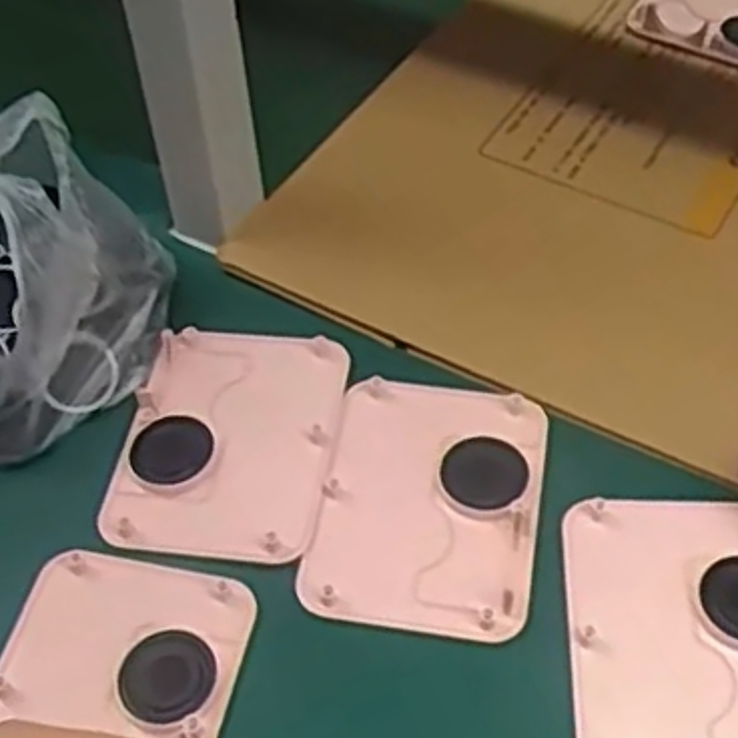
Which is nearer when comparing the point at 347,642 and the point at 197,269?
the point at 347,642

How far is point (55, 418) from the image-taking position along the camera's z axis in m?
0.554

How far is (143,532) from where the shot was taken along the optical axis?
1.687 feet

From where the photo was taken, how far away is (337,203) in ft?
2.097

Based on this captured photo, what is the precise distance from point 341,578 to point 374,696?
53mm

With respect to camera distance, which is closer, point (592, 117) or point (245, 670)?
point (245, 670)

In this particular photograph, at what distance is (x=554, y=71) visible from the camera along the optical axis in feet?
2.307

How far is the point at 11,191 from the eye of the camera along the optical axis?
1.671 ft

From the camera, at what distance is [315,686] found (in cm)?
47.0

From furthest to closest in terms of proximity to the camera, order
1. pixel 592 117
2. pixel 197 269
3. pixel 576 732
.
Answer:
1. pixel 592 117
2. pixel 197 269
3. pixel 576 732

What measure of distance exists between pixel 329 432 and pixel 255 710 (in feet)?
0.441

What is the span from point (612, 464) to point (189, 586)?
19.5 cm

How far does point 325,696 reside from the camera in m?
0.468

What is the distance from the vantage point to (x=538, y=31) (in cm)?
72.5

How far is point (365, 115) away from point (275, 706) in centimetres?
34.4

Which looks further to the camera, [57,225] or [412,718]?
[57,225]

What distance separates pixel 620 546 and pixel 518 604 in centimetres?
5.4

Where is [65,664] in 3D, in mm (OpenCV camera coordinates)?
(-125, 121, 476)

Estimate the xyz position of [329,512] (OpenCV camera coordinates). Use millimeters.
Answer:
(-18, 64, 520)

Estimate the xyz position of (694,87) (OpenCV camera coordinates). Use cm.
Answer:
(19.8, -17.1, 69.7)

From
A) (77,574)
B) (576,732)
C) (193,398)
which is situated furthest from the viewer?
(193,398)

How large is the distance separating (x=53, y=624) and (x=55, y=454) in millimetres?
90

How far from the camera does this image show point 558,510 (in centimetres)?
50.8
